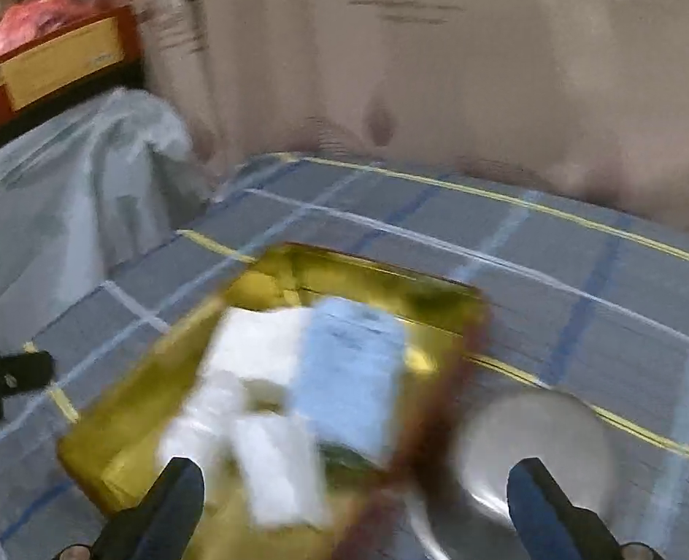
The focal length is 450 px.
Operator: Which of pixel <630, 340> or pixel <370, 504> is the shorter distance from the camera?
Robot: pixel <370, 504>
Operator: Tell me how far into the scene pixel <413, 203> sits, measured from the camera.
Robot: about 483 mm
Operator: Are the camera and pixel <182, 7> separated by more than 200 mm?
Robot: yes
